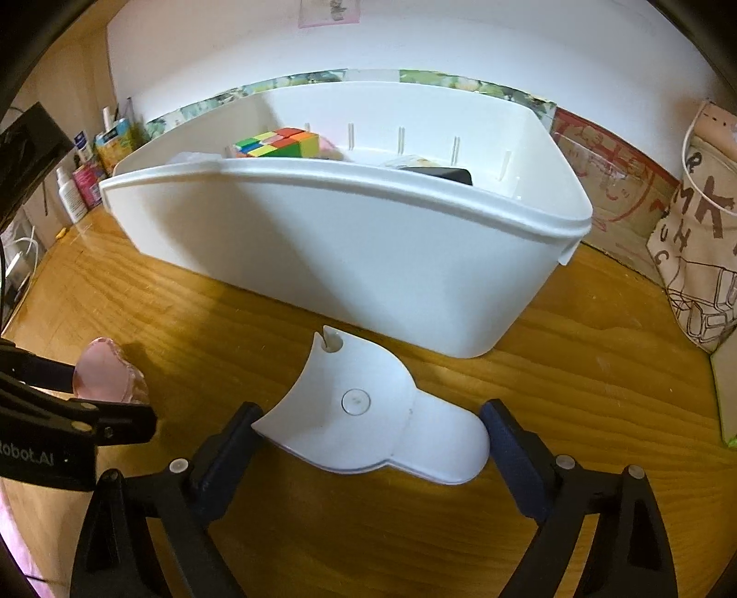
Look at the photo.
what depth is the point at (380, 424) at The point at (380, 424) sits about 9.6cm away.
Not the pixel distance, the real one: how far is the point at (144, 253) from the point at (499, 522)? 30.0cm or so.
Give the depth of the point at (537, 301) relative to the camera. It's roughly 15.3cm from the lens.
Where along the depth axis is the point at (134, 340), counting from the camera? Roughly 13.6cm from the viewpoint.
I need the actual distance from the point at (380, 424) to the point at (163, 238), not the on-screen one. Around 17.4cm, point to point.
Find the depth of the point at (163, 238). The depth is 14.3cm.
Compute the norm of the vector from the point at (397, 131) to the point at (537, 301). About 22.8cm apart.
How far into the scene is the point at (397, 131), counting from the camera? 25.0cm from the camera.
